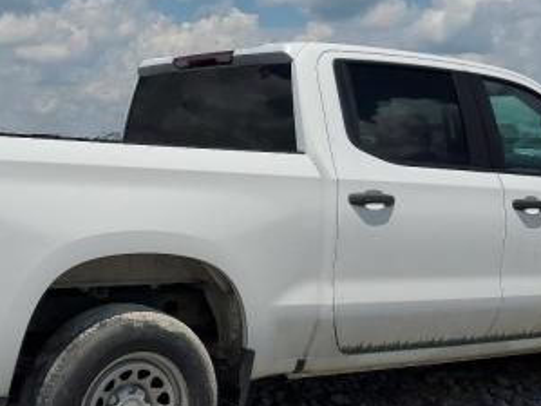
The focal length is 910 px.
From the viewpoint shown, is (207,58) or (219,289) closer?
(219,289)

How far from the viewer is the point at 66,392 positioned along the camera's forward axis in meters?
3.50

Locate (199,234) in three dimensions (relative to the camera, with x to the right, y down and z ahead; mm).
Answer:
(-300, 135, 3836)

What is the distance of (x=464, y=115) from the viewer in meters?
5.00

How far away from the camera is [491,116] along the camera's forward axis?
201 inches

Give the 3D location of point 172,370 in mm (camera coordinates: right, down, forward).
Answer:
(-414, 709, 3804)

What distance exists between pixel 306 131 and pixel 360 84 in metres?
0.47

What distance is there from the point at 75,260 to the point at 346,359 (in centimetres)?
153

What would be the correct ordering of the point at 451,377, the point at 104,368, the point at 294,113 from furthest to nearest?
the point at 451,377, the point at 294,113, the point at 104,368

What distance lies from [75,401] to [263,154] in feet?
4.52

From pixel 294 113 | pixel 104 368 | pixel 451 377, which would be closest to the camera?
pixel 104 368

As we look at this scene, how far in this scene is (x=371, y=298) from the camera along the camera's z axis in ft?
14.4

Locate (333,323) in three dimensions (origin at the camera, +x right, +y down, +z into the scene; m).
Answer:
(0.30, 0.57, 4.28)

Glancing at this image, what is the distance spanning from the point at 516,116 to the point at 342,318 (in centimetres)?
177

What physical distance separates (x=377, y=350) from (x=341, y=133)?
42.9 inches

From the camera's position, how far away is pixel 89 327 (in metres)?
3.61

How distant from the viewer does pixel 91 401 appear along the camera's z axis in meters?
3.62

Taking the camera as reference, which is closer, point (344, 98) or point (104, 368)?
point (104, 368)

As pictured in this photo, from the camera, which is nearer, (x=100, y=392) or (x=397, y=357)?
(x=100, y=392)

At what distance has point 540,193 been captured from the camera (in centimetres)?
513

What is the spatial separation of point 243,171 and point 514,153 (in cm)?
190

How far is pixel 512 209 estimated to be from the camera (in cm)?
497

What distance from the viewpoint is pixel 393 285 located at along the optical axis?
14.7 feet
